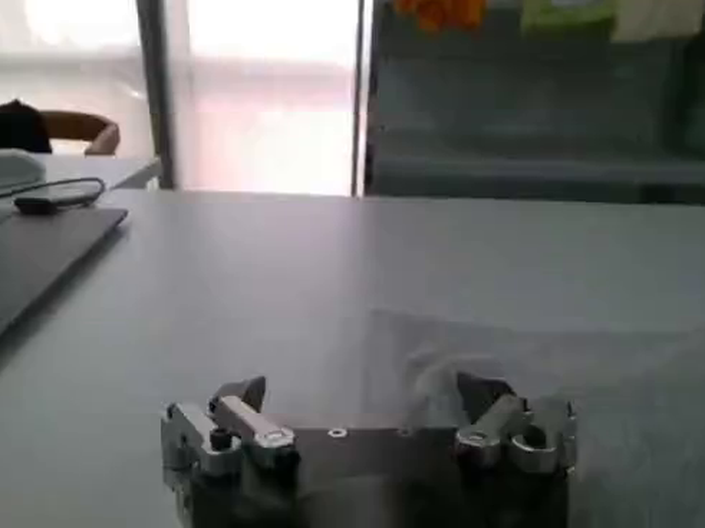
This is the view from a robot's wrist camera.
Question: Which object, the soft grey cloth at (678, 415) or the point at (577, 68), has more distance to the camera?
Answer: the point at (577, 68)

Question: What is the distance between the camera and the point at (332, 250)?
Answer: 0.43 metres

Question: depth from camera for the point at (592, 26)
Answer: 1.02 metres

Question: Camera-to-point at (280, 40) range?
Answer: 1.54 metres

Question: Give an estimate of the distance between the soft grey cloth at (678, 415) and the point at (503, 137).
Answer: 1.28 metres

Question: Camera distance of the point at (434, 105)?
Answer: 1.43 metres

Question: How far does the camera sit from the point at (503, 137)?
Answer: 1.41 metres

